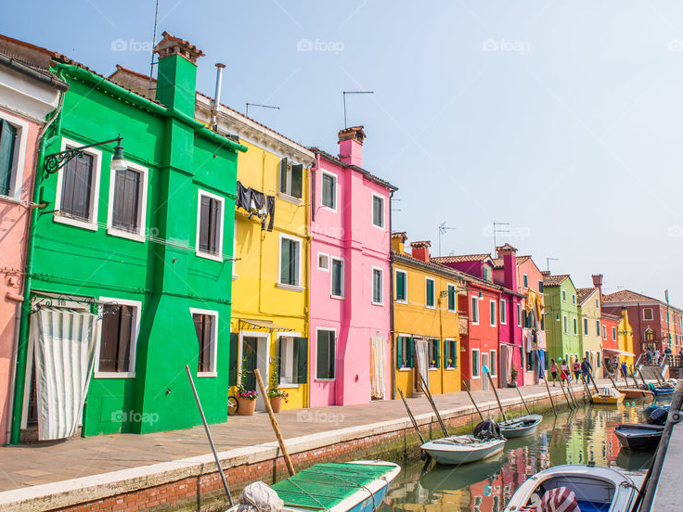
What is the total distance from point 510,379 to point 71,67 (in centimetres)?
3132

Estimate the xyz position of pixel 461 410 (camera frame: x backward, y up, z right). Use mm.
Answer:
(-20401, -5358, 4144)

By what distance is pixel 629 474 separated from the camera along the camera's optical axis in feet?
37.0

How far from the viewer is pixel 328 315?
20.4 meters

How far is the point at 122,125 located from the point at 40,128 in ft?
6.69

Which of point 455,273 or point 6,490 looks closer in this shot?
point 6,490

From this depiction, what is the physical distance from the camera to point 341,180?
71.4ft

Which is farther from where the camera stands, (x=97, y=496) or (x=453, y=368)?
(x=453, y=368)

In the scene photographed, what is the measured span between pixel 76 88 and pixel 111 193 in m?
2.21

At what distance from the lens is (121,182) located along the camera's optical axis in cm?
1226

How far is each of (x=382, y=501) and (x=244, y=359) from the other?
6.34 metres

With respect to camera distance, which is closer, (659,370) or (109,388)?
(109,388)

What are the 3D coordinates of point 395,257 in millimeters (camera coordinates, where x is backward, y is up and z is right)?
(-24398, -55, 2251)

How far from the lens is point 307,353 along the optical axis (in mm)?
18648

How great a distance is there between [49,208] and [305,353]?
9905 mm

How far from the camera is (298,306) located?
62.2 ft

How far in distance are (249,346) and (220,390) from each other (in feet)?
8.89

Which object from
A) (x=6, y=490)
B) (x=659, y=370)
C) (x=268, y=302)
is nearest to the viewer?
(x=6, y=490)

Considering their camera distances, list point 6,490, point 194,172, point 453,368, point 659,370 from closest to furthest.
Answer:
point 6,490 < point 194,172 < point 453,368 < point 659,370

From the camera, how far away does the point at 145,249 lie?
41.5 feet

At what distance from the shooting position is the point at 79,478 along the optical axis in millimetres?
7489

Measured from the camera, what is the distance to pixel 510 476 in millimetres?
15704

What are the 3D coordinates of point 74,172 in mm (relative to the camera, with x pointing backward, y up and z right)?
(-11304, 1677, -5382)
